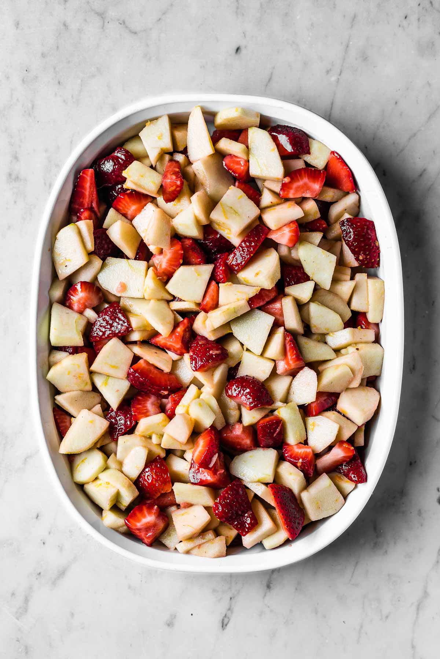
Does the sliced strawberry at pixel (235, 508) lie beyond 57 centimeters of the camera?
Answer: No
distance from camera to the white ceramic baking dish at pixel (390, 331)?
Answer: 45.5 centimeters
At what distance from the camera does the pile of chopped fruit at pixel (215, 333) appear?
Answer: 45.2 centimeters
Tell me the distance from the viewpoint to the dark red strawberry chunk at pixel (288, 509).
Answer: 44.6 centimeters
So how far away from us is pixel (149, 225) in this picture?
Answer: 44.9 centimeters
